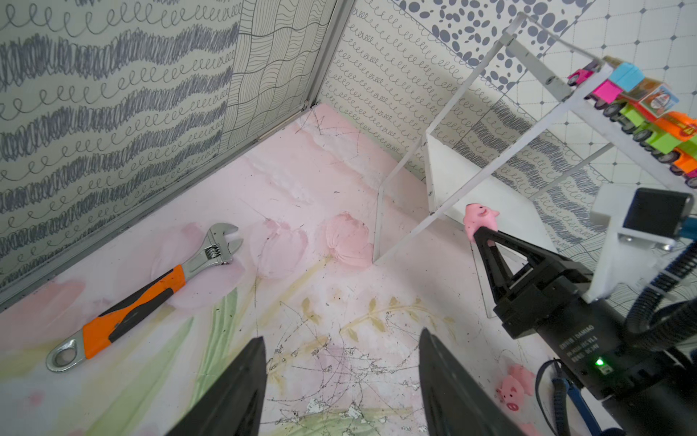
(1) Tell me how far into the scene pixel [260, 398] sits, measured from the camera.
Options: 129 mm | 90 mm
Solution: 90 mm
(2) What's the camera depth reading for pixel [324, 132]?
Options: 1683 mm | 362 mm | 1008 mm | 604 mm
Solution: 604 mm
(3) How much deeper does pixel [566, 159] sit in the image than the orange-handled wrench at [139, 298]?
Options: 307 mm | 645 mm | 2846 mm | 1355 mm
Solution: 307 mm
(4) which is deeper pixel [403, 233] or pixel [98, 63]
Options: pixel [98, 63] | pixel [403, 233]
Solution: pixel [403, 233]
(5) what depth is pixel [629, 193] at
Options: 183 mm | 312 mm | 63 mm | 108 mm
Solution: 183 mm
